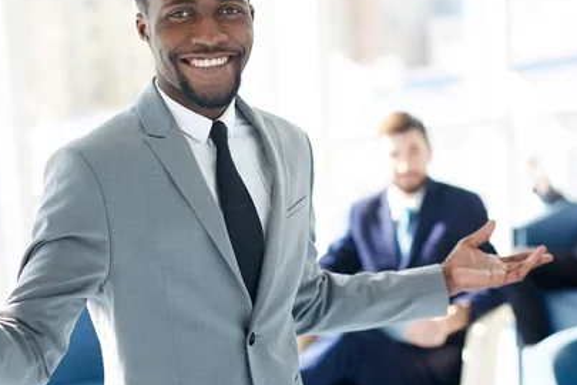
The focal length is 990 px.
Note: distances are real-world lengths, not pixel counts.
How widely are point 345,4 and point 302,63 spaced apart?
701 millimetres

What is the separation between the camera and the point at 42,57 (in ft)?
12.4

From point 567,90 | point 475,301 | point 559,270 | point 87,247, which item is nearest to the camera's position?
point 87,247

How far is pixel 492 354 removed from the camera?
2985 mm

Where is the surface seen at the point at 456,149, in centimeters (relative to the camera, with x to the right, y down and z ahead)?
(79, -20, 465)

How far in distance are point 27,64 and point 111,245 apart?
8.09 ft

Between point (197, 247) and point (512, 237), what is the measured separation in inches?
108

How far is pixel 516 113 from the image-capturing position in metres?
4.64

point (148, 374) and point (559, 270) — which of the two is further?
point (559, 270)

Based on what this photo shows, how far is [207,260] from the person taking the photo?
4.25 feet

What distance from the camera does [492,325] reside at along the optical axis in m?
3.02

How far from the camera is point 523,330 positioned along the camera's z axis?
377cm

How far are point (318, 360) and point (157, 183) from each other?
1949 mm

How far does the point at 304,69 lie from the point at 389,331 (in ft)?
4.26

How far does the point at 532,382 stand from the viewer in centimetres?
248

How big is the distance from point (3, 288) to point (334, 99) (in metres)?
1.56

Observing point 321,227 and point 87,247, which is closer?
point 87,247

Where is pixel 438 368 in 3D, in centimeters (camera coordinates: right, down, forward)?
(47, 55, 311)

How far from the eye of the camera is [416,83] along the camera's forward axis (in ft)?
16.2

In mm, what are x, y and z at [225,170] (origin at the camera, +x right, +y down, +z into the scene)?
(-86, -31, 1366)

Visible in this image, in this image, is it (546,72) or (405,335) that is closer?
(405,335)

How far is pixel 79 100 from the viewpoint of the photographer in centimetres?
401

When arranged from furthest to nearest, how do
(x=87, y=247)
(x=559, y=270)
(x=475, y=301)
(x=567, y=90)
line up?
(x=567, y=90) > (x=559, y=270) > (x=475, y=301) > (x=87, y=247)
